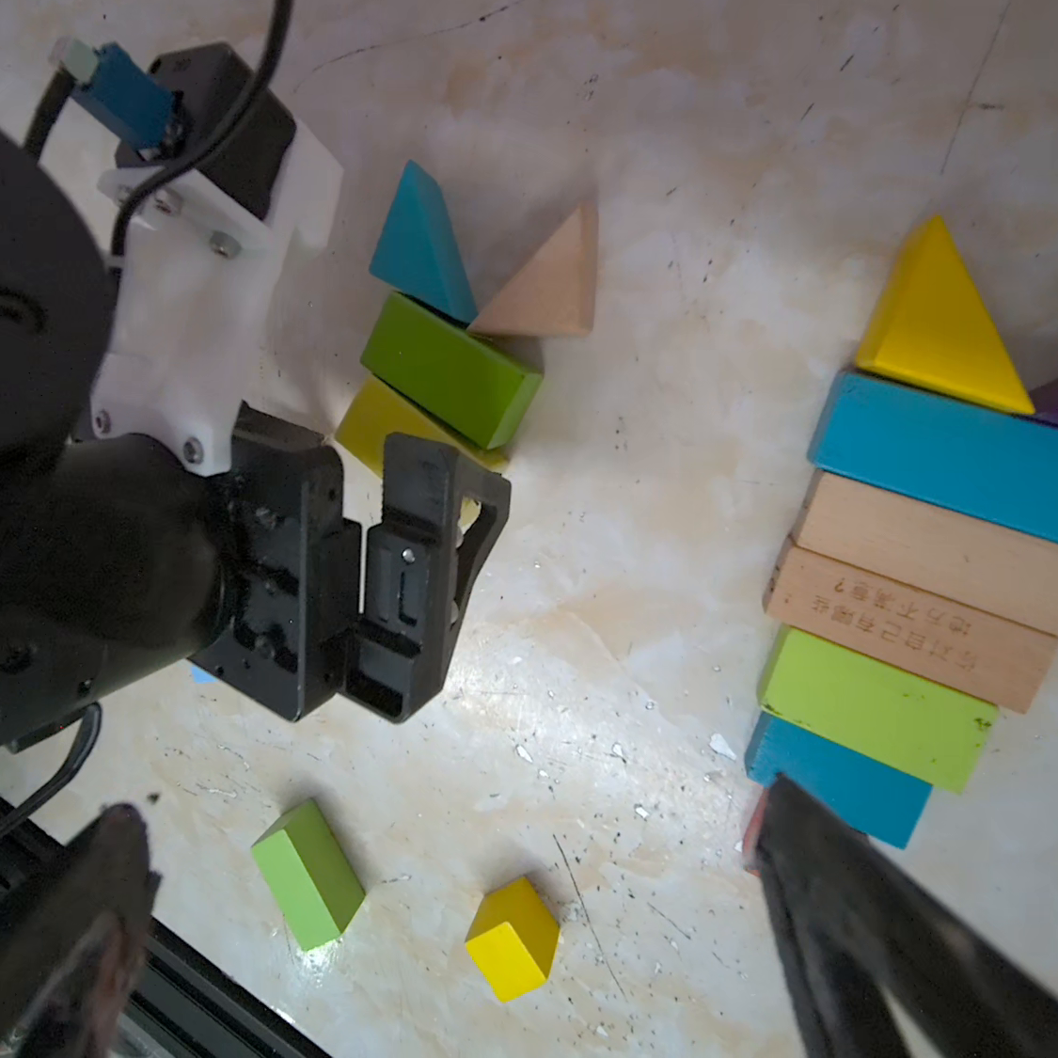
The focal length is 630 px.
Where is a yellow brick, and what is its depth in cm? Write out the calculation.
Pixel: (512, 938)
Endpoints: (477, 964), (552, 915)
Apparent size = √((552 - 477)² + (964 - 915)²) = 90 px
Real size ≈ 3.5 cm
Depth = focal length · real size / apparent size = 630 · 3.5 / 90 = 24.5 cm
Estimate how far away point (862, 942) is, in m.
0.07
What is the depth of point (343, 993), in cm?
31.4
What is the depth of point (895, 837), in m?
0.21
